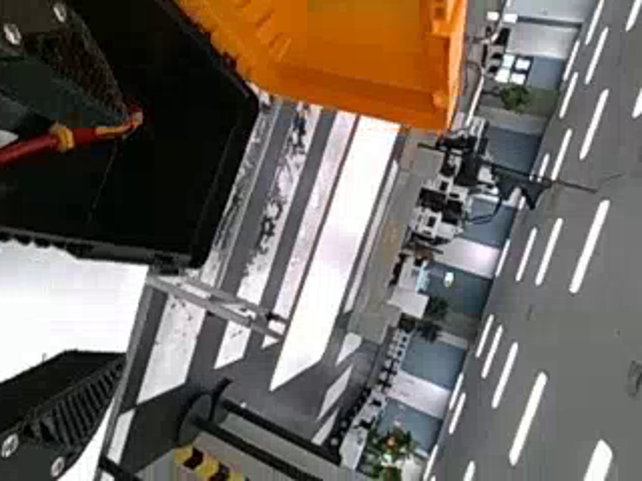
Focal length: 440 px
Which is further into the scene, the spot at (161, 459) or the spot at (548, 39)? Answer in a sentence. Of the spot at (161, 459) and the spot at (548, 39), the more distant from the viewpoint is the spot at (548, 39).
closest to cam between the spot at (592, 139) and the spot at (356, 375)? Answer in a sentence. Between the spot at (592, 139) and the spot at (356, 375), the one closer to the camera is the spot at (592, 139).
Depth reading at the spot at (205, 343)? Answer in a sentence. The camera depth at the spot at (205, 343) is 2.49 meters.
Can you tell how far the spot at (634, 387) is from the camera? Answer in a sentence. The spot at (634, 387) appears at a camera distance of 3.62 meters.
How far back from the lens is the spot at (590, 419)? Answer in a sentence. Relative to the camera, the spot at (590, 419) sits at a depth of 4.18 meters.
